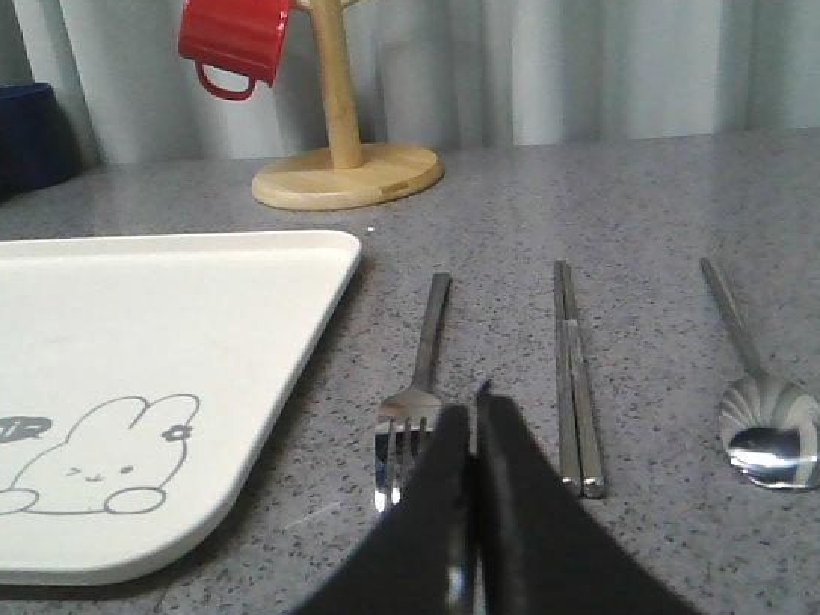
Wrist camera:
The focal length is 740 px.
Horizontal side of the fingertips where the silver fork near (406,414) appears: left
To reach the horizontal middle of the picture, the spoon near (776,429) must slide left.
